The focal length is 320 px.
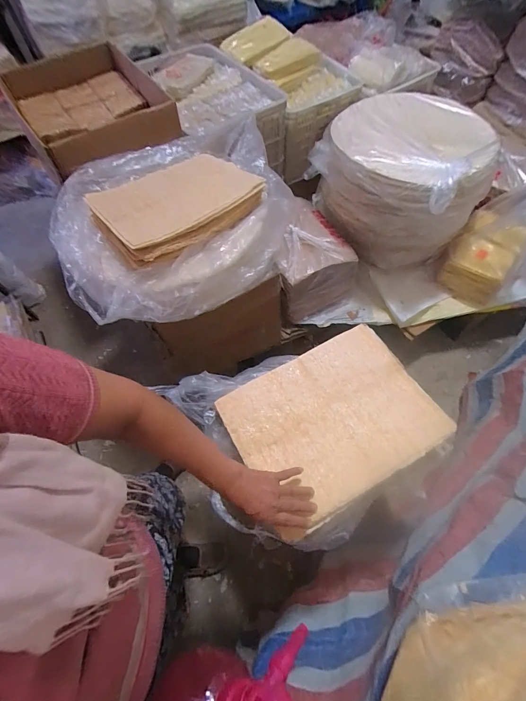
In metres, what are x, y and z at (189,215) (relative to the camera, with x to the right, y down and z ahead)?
(-0.178, -0.328, 0.775)

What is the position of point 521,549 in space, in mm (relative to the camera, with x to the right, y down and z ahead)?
(444, 343, 548)

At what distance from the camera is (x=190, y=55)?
138.6cm

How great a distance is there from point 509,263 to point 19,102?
180.3cm

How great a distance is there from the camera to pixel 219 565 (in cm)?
109.6

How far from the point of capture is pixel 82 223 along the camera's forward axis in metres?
0.792

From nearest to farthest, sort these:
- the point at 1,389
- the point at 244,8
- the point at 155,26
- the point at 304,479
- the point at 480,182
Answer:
1. the point at 1,389
2. the point at 304,479
3. the point at 480,182
4. the point at 155,26
5. the point at 244,8

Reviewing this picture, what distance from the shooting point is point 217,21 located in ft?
6.777

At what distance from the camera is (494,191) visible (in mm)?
1319

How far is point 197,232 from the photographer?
2.573ft

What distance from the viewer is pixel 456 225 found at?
1.145m

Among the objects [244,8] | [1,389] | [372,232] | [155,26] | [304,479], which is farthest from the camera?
[244,8]

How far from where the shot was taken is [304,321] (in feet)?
4.239

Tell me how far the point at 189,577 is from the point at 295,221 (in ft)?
4.362

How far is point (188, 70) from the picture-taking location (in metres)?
1.366

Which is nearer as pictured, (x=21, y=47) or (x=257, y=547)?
(x=257, y=547)

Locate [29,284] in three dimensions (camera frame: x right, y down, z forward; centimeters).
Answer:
(-117.0, -32.8, 159.6)

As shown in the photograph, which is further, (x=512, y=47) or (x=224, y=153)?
(x=512, y=47)

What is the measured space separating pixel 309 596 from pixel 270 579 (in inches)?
11.41

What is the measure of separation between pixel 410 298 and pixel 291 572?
1121mm

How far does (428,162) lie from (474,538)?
1.037 metres

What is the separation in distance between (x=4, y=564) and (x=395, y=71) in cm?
186.6

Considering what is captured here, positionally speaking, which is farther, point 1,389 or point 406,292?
point 406,292
